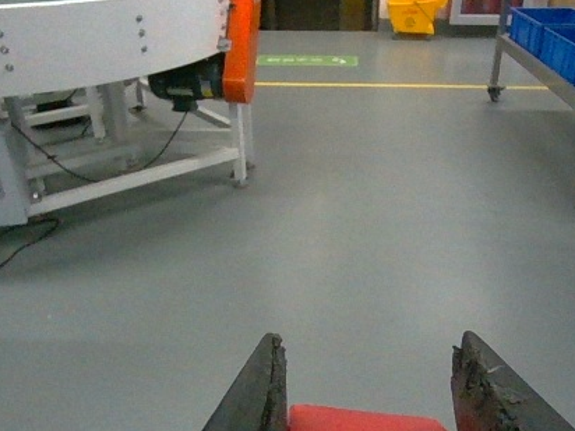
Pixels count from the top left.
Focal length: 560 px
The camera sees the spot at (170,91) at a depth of 2.15 metres.
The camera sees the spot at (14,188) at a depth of 1.83 metres.
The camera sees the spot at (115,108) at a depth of 2.44 metres.
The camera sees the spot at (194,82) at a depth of 2.11 metres.
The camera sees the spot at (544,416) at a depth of 0.07 metres.
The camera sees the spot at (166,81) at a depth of 2.14 metres.
